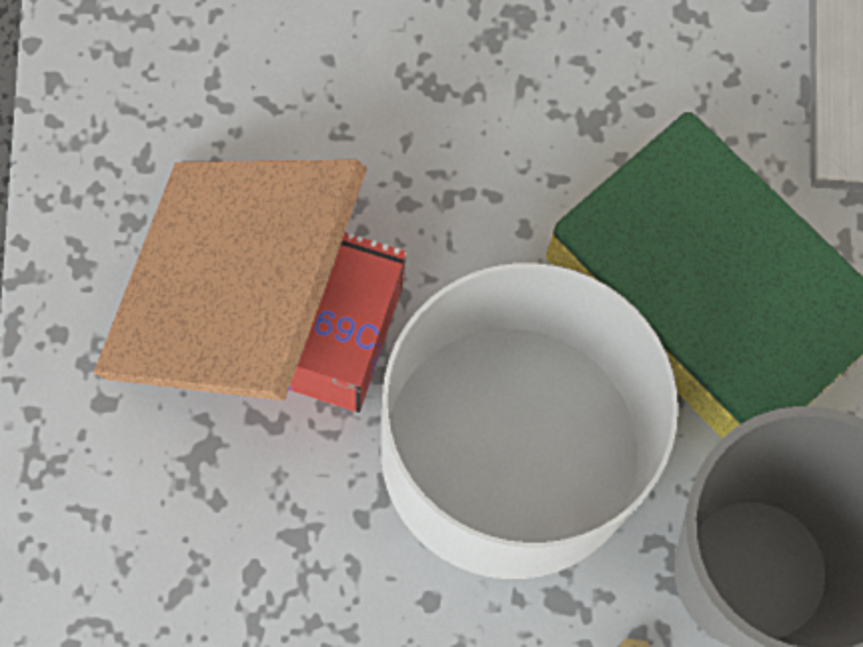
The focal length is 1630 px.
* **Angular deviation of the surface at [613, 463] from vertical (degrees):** 90
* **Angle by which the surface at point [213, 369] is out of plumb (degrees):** 53
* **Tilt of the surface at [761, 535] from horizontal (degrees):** 0
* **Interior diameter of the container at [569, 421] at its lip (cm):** 8.8
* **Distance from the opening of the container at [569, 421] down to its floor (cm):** 6.3
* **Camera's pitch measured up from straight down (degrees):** 18
